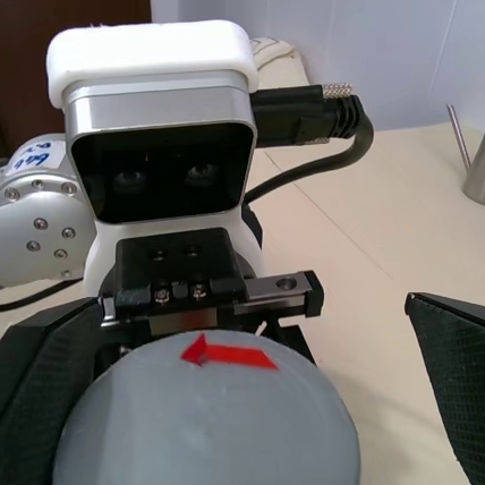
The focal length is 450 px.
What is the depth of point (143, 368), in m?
0.083
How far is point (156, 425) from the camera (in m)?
0.073
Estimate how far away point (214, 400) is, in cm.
7.6
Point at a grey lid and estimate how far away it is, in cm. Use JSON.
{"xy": [209, 443], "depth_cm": 6.8}
